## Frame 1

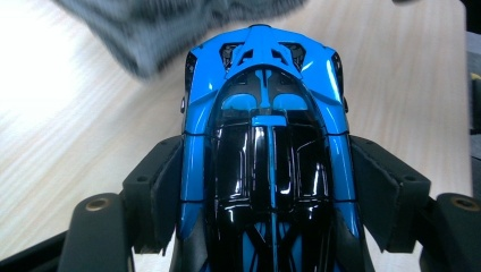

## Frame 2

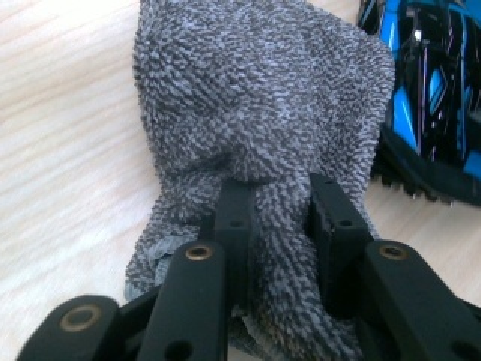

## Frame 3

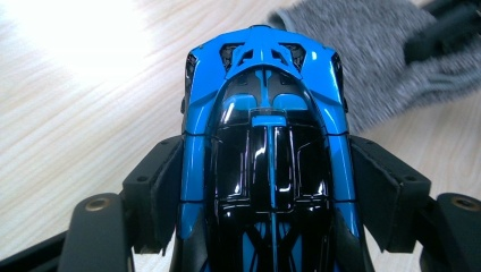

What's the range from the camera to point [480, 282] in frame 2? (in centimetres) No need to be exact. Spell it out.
fourteen centimetres
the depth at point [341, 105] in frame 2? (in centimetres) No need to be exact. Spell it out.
ten centimetres
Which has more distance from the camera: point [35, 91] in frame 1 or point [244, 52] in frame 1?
point [35, 91] in frame 1
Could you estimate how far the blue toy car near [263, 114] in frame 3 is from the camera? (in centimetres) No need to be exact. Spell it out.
nine centimetres
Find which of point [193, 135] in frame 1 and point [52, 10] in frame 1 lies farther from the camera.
point [52, 10] in frame 1
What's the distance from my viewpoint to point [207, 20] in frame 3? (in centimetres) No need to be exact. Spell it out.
twenty-eight centimetres
